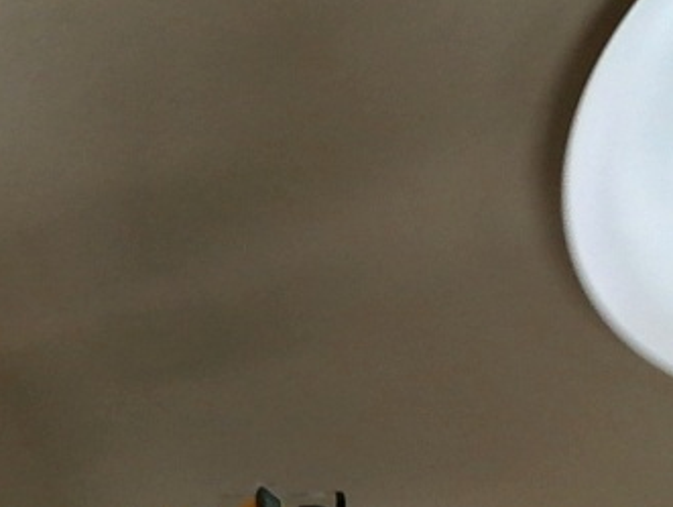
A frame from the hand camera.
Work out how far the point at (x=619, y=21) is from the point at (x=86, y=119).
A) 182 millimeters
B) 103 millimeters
A
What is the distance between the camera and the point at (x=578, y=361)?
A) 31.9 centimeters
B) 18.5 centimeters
A
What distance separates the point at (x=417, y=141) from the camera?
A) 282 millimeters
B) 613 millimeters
A
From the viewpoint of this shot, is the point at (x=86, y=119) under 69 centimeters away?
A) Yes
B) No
A
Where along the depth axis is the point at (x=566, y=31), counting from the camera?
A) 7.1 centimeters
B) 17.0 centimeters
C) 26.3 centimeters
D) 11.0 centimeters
C
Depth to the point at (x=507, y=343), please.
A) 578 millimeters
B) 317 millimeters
B
